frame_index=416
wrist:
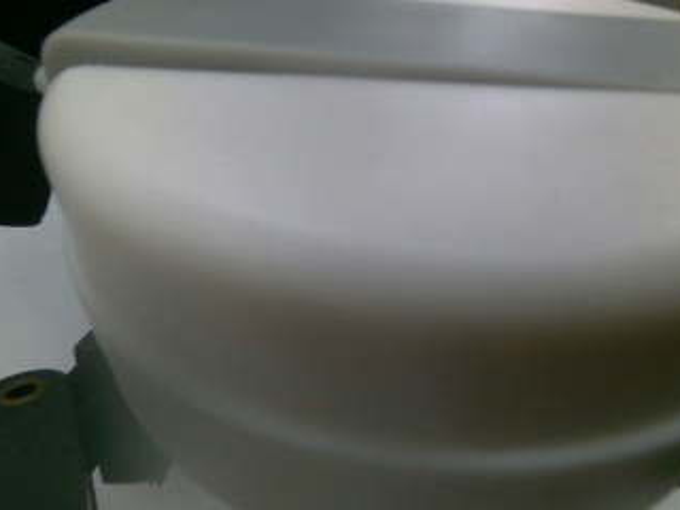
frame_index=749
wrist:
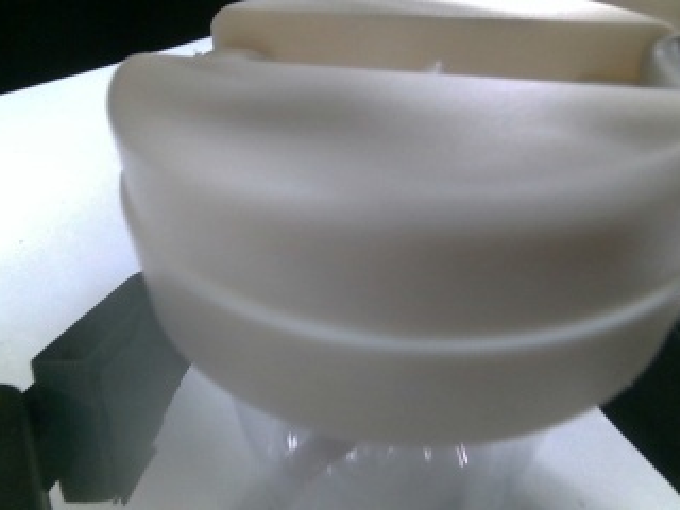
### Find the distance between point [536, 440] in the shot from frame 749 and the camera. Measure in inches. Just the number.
5.5

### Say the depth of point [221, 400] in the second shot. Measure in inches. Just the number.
6.0

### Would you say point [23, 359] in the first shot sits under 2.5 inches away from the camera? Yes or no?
No

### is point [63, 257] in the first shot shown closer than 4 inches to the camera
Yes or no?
No

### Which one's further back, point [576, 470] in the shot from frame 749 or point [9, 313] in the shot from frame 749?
point [9, 313] in the shot from frame 749

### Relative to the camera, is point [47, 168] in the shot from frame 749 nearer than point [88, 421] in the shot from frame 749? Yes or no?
No

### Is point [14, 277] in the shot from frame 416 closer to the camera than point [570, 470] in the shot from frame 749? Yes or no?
No

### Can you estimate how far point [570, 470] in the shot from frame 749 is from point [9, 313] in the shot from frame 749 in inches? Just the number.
8.2

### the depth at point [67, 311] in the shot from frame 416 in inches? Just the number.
7.0

